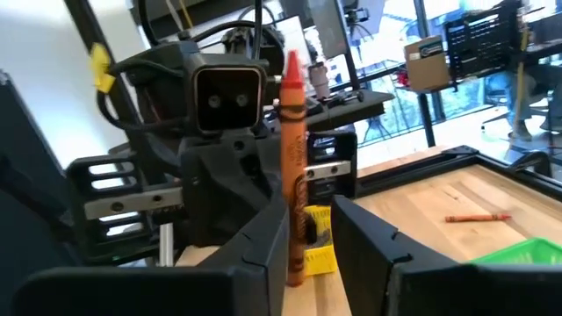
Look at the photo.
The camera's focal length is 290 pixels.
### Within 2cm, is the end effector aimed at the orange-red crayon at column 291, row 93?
No

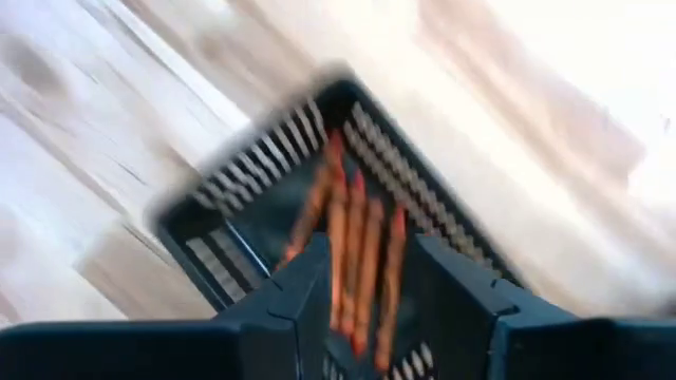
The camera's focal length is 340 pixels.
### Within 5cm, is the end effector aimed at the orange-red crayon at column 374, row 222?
Yes

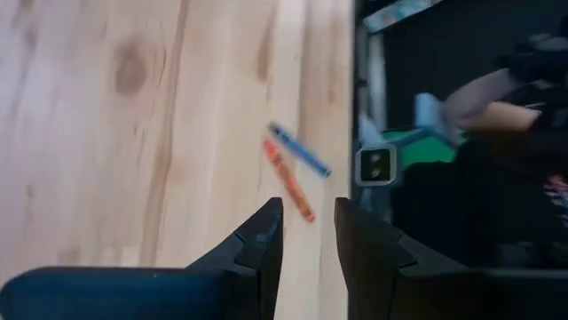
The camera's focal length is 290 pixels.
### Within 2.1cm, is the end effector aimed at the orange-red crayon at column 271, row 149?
No

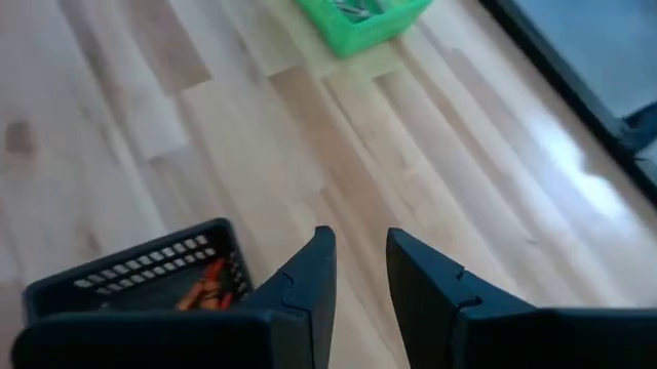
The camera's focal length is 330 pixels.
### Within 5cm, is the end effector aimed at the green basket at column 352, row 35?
No

